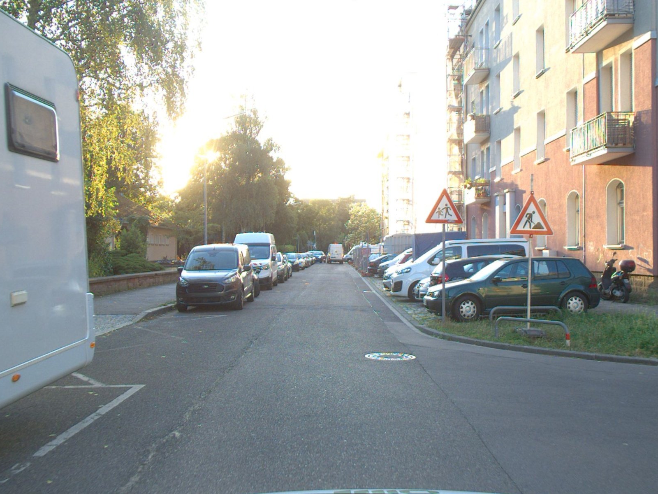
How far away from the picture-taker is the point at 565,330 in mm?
11644

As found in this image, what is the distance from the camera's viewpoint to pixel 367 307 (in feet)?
66.4

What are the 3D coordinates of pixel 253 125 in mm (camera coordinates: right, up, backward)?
(-7110, 10854, -62447)

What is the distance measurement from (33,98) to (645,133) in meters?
17.1

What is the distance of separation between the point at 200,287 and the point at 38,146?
488 inches

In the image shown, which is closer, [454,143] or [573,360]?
[573,360]

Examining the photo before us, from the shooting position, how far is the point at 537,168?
2844 cm

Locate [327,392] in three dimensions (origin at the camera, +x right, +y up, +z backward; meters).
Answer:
(-0.02, -1.54, -7.40)

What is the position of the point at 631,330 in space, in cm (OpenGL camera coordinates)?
(525, -139, -1138)

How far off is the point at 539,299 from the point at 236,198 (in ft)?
157

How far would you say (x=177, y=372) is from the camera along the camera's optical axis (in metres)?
8.81

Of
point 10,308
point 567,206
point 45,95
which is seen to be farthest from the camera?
point 567,206

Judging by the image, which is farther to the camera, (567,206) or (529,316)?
(567,206)

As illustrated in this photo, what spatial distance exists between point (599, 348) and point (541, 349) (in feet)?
3.18

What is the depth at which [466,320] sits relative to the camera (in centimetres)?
1459

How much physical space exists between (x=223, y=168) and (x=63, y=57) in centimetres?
5418

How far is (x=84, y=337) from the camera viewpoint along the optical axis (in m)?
6.17

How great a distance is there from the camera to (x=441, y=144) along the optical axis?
45.4 meters

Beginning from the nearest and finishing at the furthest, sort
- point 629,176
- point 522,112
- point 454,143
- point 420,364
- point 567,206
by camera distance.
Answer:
point 420,364 → point 629,176 → point 567,206 → point 522,112 → point 454,143

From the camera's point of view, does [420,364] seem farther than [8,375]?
Yes

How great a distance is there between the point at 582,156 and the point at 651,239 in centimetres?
378

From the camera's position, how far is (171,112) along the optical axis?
719 inches

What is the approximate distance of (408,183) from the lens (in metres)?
64.9
